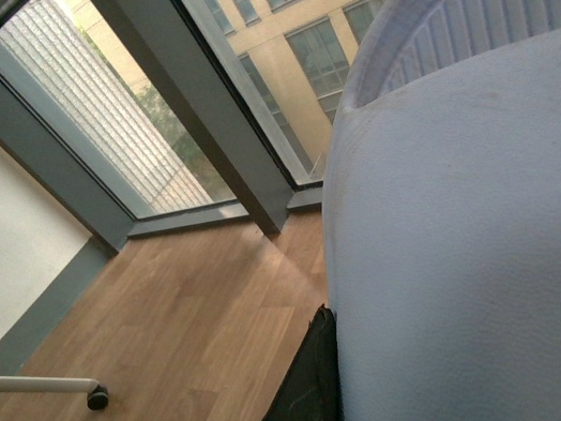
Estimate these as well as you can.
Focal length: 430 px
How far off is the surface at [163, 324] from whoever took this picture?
Close to 127.8 centimeters.
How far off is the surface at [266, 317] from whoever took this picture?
Close to 104.7 centimeters.
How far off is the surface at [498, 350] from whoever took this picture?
Close to 6.2 centimeters.
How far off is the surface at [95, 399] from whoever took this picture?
Close to 110.8 centimeters.
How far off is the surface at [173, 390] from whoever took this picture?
Close to 102.7 centimeters.
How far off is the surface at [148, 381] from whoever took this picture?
Close to 110.3 centimeters.
